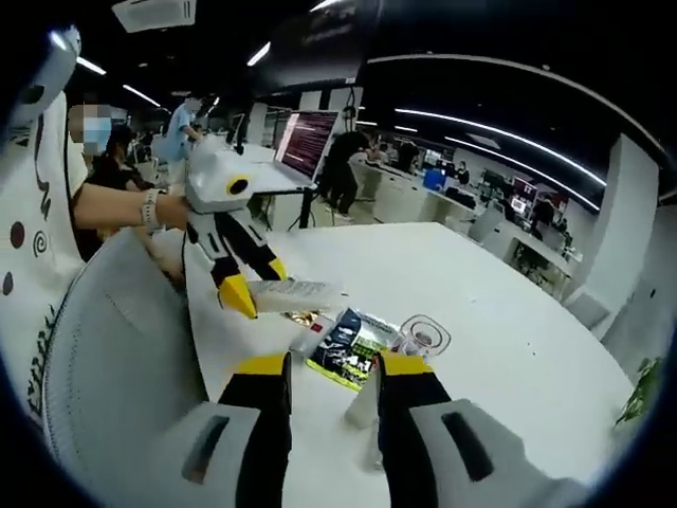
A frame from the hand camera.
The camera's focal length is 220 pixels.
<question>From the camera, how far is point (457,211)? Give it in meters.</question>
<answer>2.747 meters or so.</answer>
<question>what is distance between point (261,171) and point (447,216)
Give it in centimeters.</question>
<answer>The distance is about 274.4 centimeters.</answer>
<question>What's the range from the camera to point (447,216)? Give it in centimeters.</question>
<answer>It's 276.8 centimeters away.</answer>
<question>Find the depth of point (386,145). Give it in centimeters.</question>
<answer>Approximately 486.6 centimeters.</answer>
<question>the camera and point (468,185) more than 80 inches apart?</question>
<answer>yes</answer>
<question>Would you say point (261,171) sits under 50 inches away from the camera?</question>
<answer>yes</answer>
